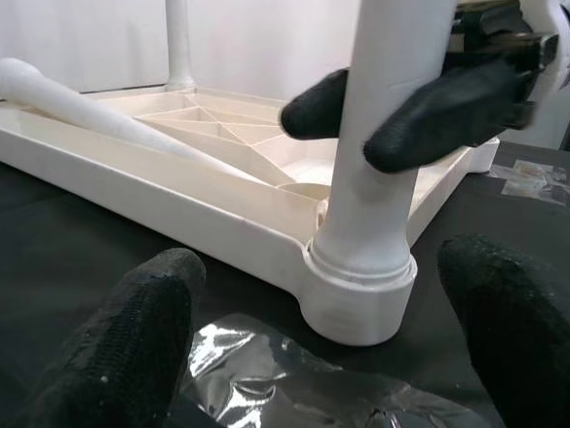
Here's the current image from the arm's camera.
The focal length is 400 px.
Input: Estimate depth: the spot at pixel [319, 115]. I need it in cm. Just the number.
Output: 17.9
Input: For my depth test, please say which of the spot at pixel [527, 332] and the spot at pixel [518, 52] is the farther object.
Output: spot at pixel [518, 52]
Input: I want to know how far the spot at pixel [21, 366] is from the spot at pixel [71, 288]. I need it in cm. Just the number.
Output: 5.6
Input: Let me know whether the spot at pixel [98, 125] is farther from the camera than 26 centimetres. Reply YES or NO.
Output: YES
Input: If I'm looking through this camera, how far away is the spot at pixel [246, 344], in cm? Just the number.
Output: 18.6
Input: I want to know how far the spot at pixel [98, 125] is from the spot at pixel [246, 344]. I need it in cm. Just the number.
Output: 29.3
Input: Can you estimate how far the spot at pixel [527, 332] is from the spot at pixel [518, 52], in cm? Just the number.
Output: 13.0
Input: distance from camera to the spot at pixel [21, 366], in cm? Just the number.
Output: 16.9
